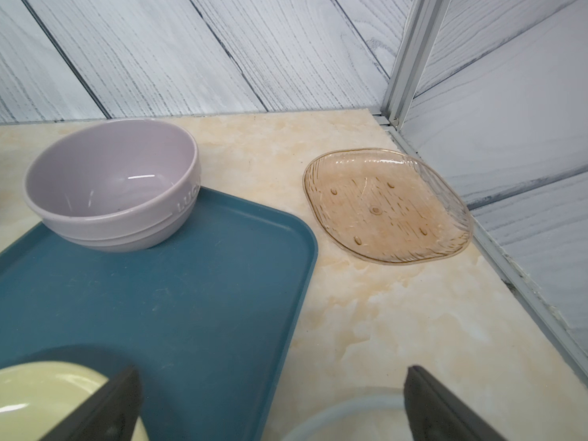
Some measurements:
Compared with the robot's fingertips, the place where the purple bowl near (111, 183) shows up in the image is higher.
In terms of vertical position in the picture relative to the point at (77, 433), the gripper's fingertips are further up.
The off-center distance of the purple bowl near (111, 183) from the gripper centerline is 153 mm to the left.
